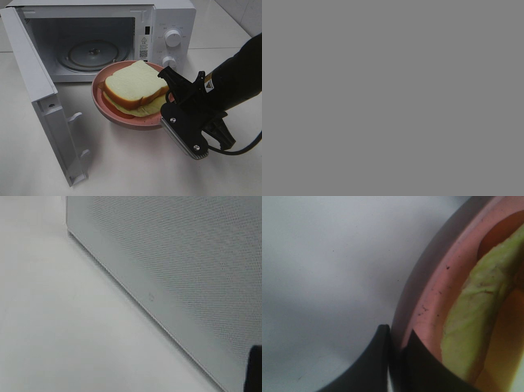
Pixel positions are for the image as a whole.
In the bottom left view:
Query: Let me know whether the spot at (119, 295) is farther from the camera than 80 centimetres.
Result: no
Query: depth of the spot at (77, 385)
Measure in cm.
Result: around 39.7 centimetres
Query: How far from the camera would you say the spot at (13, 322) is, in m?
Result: around 0.436 metres
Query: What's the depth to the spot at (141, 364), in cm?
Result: around 42.3 centimetres
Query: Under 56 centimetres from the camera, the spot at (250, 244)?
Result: yes
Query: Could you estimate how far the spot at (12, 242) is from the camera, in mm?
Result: around 520 millimetres
